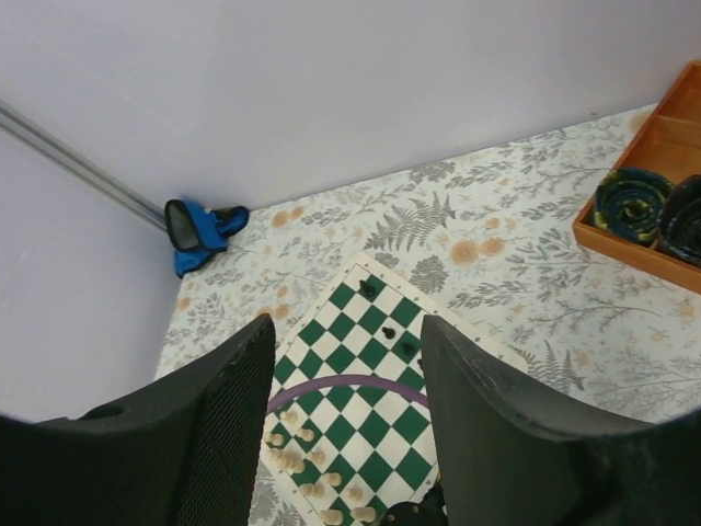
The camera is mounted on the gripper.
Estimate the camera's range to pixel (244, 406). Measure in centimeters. 10.5 cm
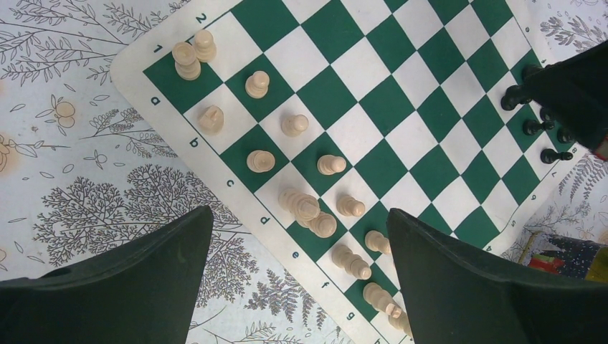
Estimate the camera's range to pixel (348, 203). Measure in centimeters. 23.7 cm
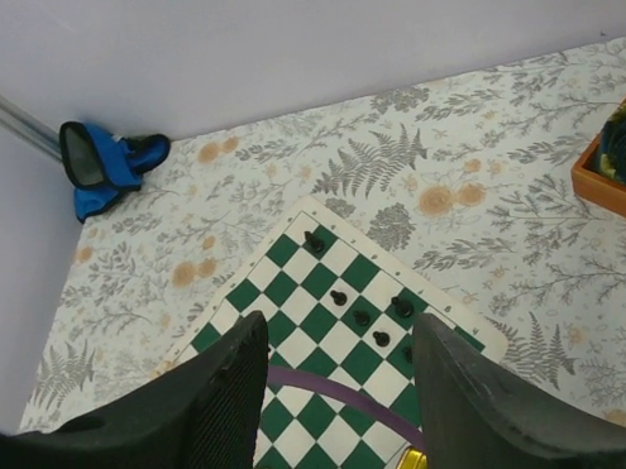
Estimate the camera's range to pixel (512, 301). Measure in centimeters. 52.7 cm
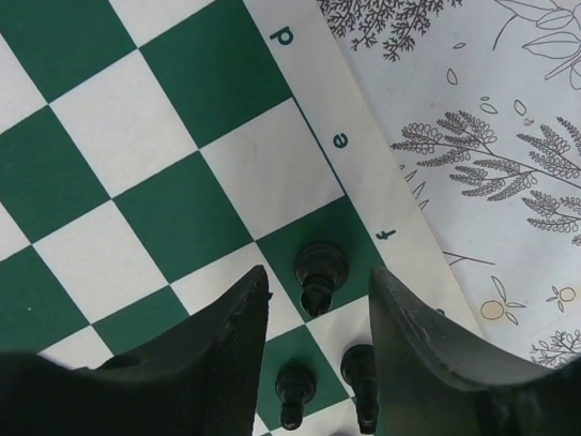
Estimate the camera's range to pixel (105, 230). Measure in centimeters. 17.1 cm
